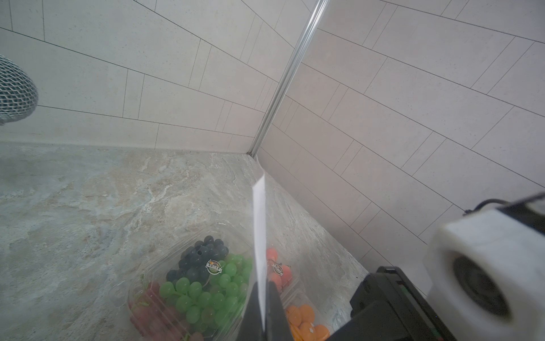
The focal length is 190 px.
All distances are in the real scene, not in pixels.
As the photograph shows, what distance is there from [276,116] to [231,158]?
275 mm

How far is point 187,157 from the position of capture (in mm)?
630

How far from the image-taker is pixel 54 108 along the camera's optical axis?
424mm

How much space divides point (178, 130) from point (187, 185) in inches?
8.42

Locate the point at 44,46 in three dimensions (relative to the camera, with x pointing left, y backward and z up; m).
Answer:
(0.426, -0.368, 0.242)

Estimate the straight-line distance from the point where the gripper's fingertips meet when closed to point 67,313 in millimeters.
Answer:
302

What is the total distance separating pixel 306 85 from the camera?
0.755m

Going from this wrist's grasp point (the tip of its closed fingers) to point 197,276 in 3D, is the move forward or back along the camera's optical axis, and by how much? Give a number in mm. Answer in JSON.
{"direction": "forward", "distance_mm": 186}

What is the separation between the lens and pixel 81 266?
0.914ft

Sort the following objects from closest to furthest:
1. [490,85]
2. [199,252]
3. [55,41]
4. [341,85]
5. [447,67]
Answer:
[199,252] → [55,41] → [490,85] → [447,67] → [341,85]

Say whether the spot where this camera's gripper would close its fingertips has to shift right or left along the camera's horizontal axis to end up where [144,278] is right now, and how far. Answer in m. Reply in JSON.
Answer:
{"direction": "left", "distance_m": 0.191}

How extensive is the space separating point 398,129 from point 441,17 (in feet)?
0.920

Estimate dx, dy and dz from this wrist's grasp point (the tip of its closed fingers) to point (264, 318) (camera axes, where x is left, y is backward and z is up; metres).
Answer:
(0.000, 0.026, 0.003)

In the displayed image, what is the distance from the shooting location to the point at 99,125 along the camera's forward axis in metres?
0.491

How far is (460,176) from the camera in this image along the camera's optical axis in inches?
20.15

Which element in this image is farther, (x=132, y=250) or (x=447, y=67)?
(x=447, y=67)

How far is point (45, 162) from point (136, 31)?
321 mm

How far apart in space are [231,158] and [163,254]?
0.483 m

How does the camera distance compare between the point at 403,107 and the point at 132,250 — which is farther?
the point at 403,107

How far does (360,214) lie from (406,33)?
53.6 centimetres

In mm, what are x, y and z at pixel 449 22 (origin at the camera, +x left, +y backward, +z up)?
(-491, -506, 389)

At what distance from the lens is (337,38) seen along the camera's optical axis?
672mm

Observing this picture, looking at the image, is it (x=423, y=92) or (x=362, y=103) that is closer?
(x=423, y=92)

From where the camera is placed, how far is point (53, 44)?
37.3 cm

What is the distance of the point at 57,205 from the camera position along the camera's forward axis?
12.86 inches

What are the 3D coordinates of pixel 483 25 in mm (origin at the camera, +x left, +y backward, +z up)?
(-542, -472, 356)

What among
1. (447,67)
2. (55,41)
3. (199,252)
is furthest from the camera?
(447,67)
